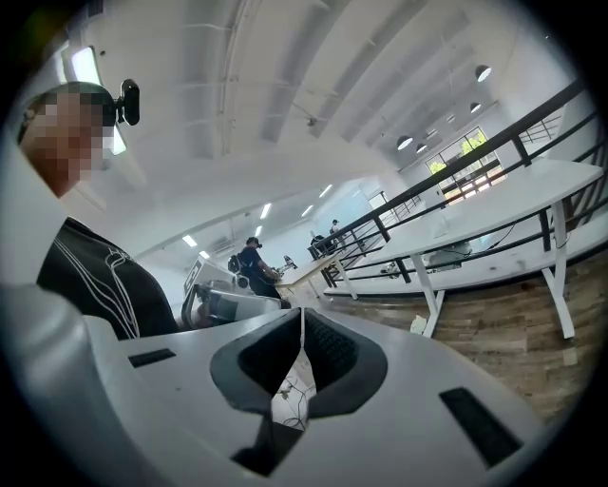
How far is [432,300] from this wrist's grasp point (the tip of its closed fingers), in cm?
140.6

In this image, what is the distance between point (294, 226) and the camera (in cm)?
702.7

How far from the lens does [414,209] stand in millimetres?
5541

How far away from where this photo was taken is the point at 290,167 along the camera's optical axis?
137.72 inches

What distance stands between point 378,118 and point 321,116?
2408mm

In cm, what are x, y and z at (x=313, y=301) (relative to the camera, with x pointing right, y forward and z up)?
(20.0, 319.4, -140.5)

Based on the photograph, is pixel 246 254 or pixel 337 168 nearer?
pixel 246 254

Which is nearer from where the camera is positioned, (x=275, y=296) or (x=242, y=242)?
(x=275, y=296)

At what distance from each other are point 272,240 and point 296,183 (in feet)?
12.11

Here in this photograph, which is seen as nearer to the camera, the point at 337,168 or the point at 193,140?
the point at 193,140

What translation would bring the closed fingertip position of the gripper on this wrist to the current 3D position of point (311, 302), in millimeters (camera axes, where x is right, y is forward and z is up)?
(163, 3084, -1374)

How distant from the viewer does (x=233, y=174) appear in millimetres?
2780

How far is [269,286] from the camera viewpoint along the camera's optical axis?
2226mm

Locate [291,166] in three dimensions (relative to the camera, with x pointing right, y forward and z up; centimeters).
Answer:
(-34.4, 350.9, 194.1)

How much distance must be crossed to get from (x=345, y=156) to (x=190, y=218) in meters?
5.04

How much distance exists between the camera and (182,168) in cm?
226.0

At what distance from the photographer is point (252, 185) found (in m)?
2.95

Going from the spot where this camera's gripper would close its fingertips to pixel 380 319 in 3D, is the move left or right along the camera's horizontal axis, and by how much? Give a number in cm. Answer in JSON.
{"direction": "right", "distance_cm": 91.7}

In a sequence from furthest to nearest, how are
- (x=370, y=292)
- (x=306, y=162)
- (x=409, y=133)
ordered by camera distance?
(x=409, y=133) → (x=306, y=162) → (x=370, y=292)

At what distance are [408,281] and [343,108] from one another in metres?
4.75

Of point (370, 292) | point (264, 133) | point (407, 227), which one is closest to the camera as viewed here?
point (407, 227)

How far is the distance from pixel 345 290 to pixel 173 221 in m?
3.47

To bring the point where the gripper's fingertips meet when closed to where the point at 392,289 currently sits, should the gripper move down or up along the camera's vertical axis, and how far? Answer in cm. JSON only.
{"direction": "down", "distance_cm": 59.2}

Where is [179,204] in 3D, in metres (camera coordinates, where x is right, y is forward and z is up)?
(-2.375, 2.183, 0.709)

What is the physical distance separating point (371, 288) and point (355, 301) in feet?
1.15

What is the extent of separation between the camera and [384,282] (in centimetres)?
200.8

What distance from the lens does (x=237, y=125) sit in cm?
230.6
